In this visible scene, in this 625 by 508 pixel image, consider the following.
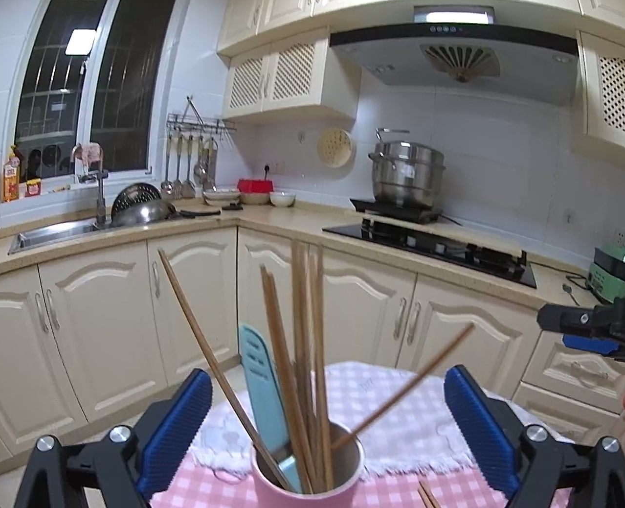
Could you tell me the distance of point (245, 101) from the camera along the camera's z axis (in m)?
1.556

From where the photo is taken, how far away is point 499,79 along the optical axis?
3.062 feet

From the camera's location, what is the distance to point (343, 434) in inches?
7.81

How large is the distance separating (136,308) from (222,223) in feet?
1.634

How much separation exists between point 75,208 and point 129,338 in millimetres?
743

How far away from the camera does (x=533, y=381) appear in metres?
0.636

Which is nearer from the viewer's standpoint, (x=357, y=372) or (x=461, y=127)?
(x=357, y=372)

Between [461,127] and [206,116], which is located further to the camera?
[206,116]

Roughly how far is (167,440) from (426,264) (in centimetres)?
83.8

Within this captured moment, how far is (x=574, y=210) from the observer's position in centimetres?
90.8

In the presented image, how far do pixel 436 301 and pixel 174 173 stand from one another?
4.932ft

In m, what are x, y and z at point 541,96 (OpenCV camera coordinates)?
(0.948, -0.714, 0.876)

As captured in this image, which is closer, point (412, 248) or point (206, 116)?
point (412, 248)

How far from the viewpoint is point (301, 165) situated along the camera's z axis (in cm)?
177.1

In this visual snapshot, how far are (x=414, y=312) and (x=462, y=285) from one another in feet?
0.574

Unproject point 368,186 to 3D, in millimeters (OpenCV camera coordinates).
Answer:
(290, -354, 1528)

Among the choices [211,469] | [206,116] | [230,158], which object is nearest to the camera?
[211,469]

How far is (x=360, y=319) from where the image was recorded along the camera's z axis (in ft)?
3.254

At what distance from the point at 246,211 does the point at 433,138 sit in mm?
989

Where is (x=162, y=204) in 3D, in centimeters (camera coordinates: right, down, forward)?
(-64.2, -22.3, 116.7)

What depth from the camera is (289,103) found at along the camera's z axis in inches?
53.75

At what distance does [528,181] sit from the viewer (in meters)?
1.031

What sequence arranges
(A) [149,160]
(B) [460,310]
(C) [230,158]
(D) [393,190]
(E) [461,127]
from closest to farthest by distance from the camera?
(B) [460,310]
(D) [393,190]
(E) [461,127]
(A) [149,160]
(C) [230,158]
